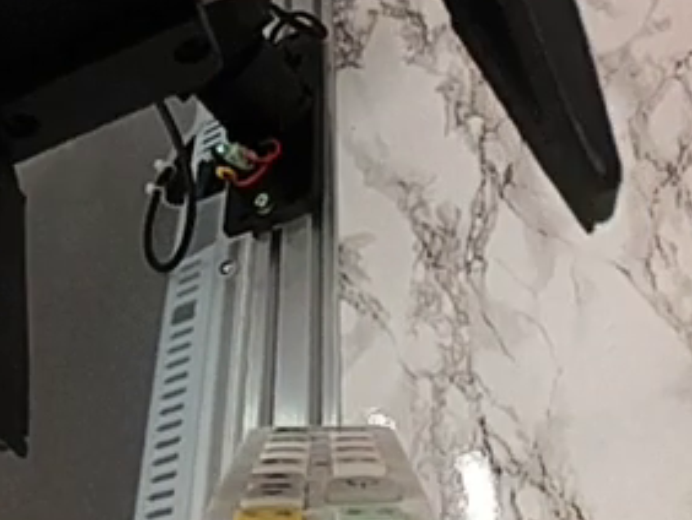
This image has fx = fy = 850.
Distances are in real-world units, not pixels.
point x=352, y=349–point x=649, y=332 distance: 153 mm
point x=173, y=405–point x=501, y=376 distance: 198 mm
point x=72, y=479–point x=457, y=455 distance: 247 mm
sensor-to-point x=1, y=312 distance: 134 mm
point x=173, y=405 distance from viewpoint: 475 mm
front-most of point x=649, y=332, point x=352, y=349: point x=649, y=332
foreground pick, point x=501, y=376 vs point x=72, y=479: point x=501, y=376
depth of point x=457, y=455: 362 mm
